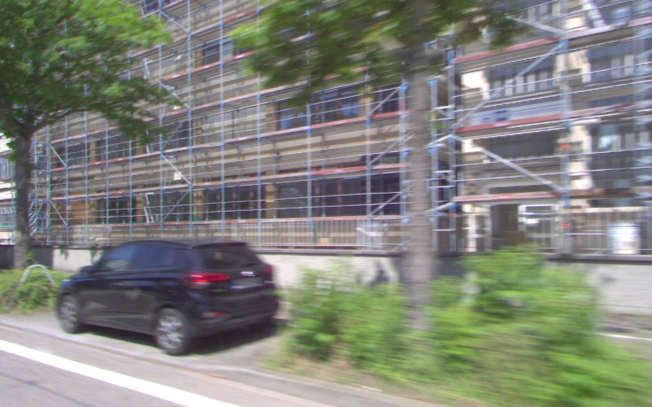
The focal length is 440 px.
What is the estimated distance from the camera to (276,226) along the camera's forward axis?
23135 mm

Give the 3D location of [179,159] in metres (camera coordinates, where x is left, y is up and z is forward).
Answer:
(8.96, 2.59, 27.90)

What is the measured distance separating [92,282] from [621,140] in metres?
13.0

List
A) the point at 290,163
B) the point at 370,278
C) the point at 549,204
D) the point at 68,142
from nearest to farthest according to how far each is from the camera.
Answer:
the point at 370,278, the point at 549,204, the point at 290,163, the point at 68,142

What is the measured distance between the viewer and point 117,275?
6557mm

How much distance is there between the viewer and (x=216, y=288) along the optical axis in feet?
19.2

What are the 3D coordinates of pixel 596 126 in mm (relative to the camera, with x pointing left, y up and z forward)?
(-7656, 2116, 12153)

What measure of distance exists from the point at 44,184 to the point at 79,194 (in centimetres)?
912

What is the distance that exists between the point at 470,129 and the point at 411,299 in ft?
30.8

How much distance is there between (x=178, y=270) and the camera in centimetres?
588

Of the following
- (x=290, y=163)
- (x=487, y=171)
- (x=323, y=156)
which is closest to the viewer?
(x=487, y=171)

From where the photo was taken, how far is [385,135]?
19.6 m

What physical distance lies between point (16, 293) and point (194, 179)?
18.2 m

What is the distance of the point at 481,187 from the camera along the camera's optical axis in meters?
13.8

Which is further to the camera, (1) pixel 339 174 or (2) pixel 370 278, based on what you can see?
(1) pixel 339 174

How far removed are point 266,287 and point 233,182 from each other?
17258mm

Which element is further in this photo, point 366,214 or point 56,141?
point 56,141

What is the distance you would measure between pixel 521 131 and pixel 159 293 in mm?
10856

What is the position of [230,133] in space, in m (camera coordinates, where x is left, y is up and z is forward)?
(5.37, 3.81, 25.67)

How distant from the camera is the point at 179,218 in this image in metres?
27.1

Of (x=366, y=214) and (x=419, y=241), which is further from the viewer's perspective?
(x=366, y=214)

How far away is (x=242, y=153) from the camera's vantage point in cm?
2479

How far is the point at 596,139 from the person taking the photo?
12311 millimetres
